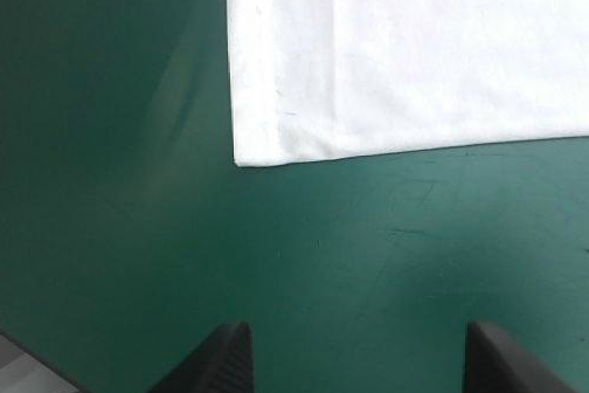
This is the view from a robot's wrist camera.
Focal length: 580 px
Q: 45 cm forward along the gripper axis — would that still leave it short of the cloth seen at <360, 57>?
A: no
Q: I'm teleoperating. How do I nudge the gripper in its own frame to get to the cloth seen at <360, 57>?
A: right: 0.4 cm, up: 4.5 cm, forward: 18.1 cm
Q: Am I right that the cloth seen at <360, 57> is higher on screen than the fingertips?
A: yes
